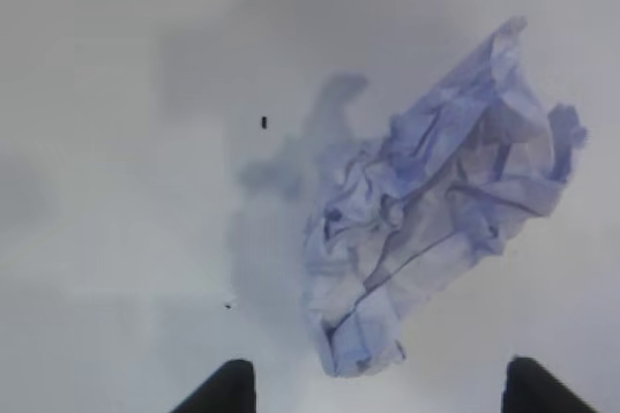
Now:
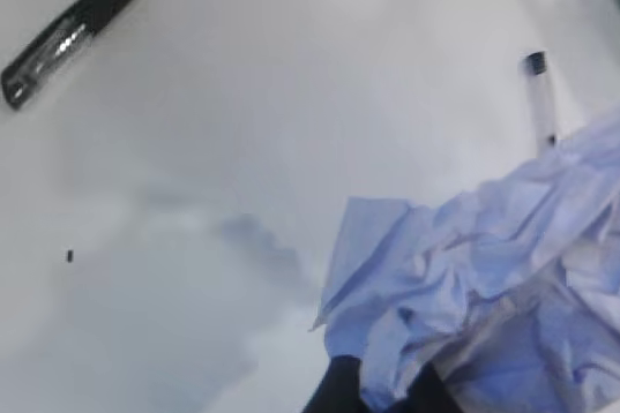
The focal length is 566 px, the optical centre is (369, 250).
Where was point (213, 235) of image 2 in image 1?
[396, 96]
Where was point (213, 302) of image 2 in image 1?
hidden
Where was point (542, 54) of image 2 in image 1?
out of view
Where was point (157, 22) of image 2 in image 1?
out of view
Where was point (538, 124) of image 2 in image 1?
out of view
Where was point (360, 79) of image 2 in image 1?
out of view
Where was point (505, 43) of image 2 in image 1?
out of view
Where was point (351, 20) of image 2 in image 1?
out of view
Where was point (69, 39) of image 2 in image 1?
out of view
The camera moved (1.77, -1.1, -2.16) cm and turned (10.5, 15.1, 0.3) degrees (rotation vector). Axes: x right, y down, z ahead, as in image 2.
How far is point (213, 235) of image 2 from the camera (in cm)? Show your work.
In image 1: (396, 96)
Lens distortion: small
Corrected for the turn = (396, 96) rotated by (-10.5, -15.1, -0.3) degrees = (245, 202)
Parallax in y = 202 - 235 = -33 px
Pixels from centre = 202 - 250 = -48 px
Depth = (focal length × move down - pixels from centre × move ahead) / parallax = (566 × (-1.1) - (-48) × (-2.16)) / (-33) = (-622.6 - 103.68) / (-33) = -726.28 / (-33) = 22.0 cm
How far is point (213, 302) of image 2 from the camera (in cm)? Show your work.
In image 1: hidden, so can't triangulate
Depth by eye ≈ 22.2 cm
